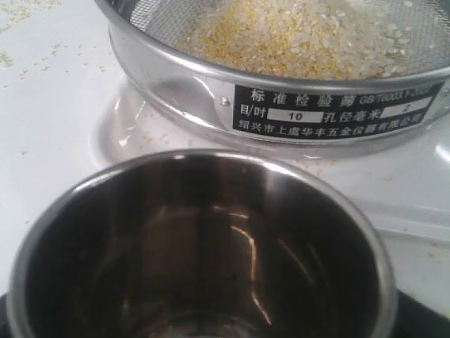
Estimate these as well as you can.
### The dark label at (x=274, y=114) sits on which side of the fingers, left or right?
Should be right.

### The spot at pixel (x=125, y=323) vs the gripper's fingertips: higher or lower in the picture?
In the picture, the spot at pixel (x=125, y=323) appears lower than the gripper's fingertips.

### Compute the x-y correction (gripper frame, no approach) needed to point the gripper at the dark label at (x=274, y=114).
It's 2.8 cm right and 4.0 cm up in the gripper's frame.

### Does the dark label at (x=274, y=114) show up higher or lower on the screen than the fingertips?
In the photo, the dark label at (x=274, y=114) appears higher than the fingertips.

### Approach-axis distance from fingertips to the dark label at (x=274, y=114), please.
4.7 cm along the approach axis.

